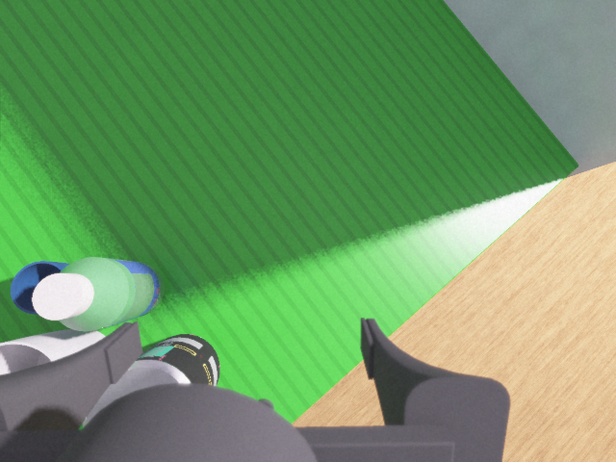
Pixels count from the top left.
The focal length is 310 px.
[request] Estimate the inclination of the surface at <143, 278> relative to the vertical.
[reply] 0 degrees
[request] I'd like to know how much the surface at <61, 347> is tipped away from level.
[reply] 89 degrees
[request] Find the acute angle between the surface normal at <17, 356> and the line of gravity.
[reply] 88 degrees
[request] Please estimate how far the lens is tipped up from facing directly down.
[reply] 11 degrees
